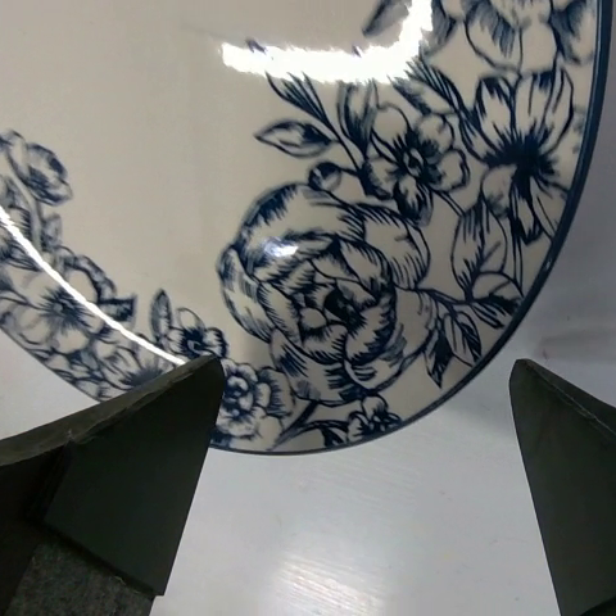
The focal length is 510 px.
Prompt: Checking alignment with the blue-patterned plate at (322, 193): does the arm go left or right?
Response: left

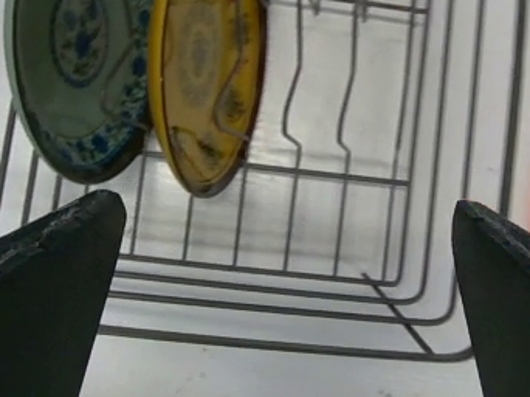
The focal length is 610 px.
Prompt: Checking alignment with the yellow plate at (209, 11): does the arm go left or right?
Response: left

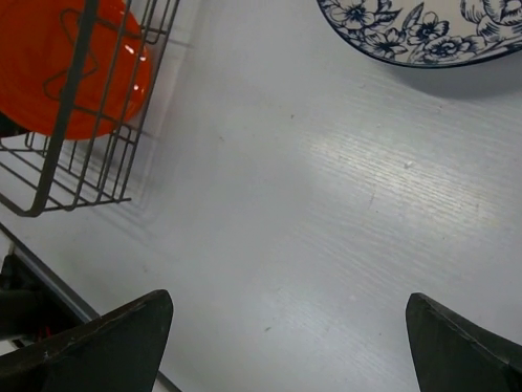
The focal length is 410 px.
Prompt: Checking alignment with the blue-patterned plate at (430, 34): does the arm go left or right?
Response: right

